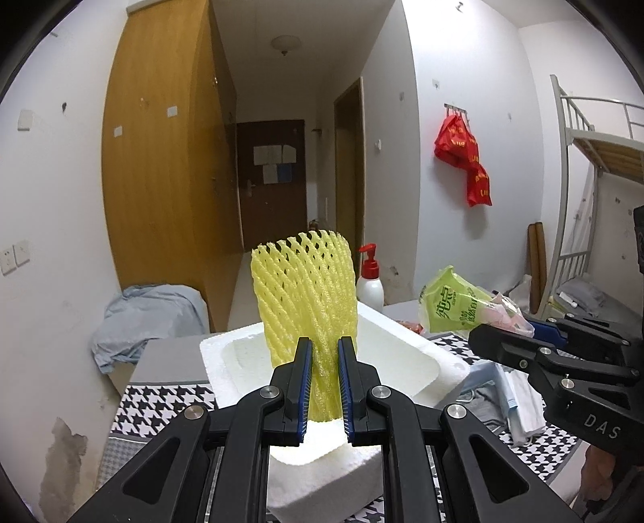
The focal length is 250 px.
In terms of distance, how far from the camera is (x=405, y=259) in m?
1.570

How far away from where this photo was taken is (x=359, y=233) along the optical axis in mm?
2457

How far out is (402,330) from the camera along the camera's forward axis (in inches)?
8.86

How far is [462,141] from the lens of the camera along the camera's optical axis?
1.098 meters

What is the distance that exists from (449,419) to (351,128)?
2893 millimetres

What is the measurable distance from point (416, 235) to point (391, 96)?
100.5 centimetres

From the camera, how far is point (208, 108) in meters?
1.331

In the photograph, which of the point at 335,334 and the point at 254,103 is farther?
the point at 254,103

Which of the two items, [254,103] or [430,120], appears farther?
[254,103]

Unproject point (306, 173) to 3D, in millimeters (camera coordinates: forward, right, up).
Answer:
(3554, -274, 1641)

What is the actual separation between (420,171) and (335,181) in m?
1.621

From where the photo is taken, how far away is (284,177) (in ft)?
11.494

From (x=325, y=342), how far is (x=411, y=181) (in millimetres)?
1478

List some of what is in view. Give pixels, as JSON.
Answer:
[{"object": "yellow foam net sleeve", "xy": [307, 290]}]

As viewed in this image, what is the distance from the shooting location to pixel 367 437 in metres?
0.067

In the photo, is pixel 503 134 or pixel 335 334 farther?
pixel 503 134

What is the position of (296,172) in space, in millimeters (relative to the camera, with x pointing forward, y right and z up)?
(3520, -414, 1644)

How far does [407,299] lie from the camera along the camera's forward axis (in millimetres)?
1601
